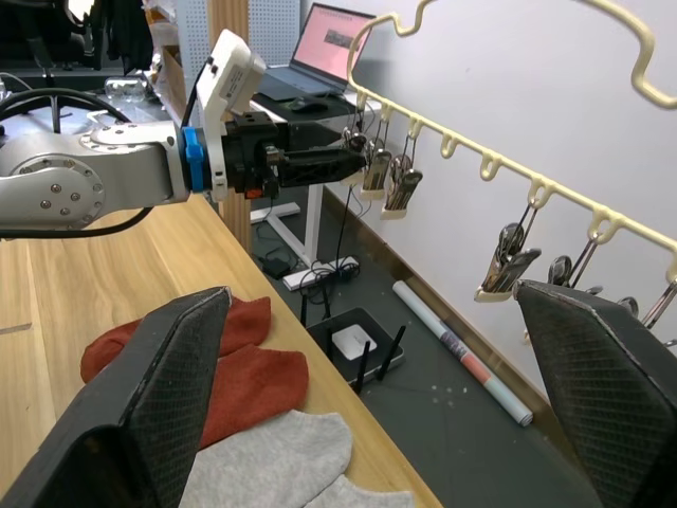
> what depth is the surface at (404, 469) at
Use mm. Digits only.
352
> Distance to the surface at (312, 148) exceeds distance to the surface at (182, 446) by how much? Use mm. Digits only.
250
> Find the distance between the surface at (240, 399) and the camera. Use mm. Digits only.
378
> Could you estimate how far the surface at (165, 388) is from the camera? Use mm. Digits only.
68
> How far is the surface at (240, 399) from the surface at (404, 469)? Use mm. Digits only.
158
> The surface at (240, 214) or the surface at (323, 32), farther from camera?
surface at (323, 32)
